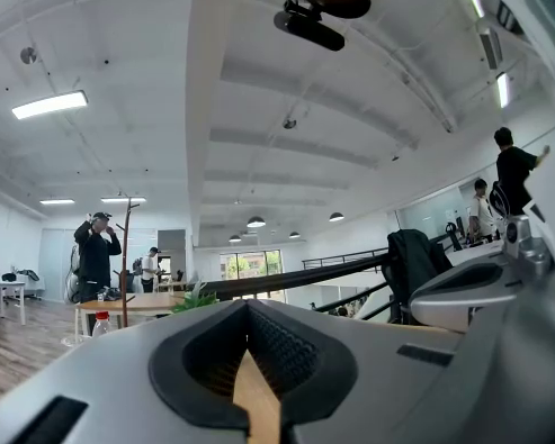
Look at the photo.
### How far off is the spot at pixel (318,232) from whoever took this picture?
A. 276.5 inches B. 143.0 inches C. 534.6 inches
A

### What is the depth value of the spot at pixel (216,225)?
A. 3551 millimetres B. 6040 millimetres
B

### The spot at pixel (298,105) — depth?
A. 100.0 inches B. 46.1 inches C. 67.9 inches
A

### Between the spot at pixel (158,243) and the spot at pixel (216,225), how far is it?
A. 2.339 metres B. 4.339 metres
A

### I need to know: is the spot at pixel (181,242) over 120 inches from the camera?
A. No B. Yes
B

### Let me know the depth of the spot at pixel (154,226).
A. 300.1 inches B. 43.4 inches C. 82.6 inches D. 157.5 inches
D

